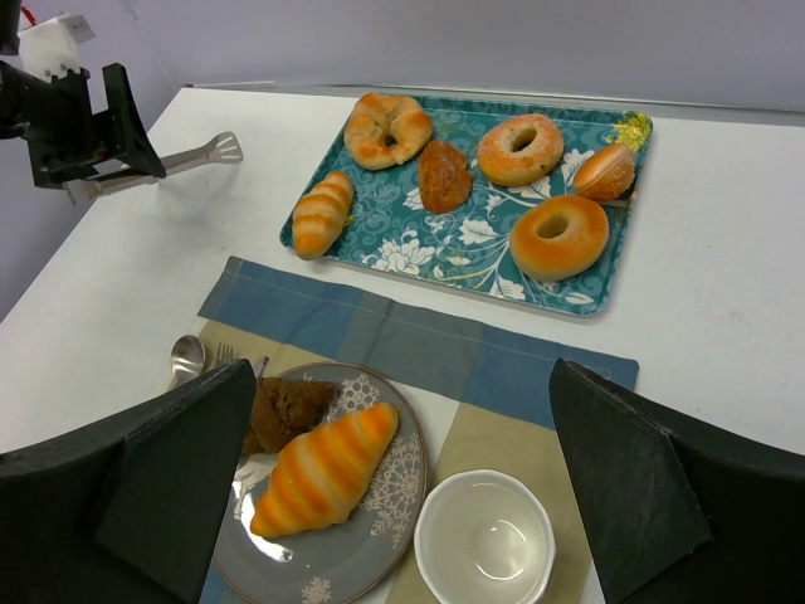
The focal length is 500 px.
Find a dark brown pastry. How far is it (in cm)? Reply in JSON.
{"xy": [445, 179], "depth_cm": 55.3}
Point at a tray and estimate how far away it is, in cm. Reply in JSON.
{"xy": [457, 248], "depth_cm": 53.5}
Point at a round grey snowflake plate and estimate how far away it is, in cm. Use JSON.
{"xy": [331, 565], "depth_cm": 40.3}
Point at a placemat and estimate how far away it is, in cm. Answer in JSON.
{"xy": [471, 376], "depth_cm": 46.0}
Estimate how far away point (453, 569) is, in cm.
31.7
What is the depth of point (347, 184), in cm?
59.9
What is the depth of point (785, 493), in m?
0.05
